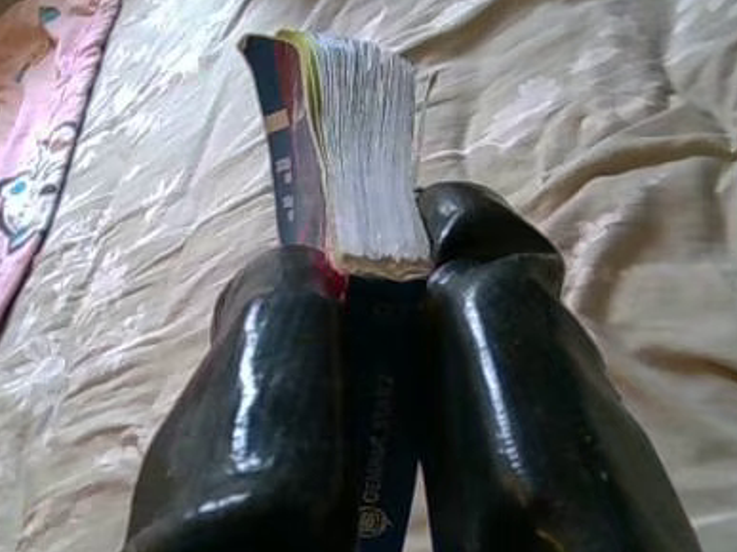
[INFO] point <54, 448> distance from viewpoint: 62.0 centimetres
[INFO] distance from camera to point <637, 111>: 45.7 centimetres
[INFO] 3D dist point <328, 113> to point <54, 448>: 60.6 centimetres
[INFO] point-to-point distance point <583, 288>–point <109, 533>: 36.3 centimetres
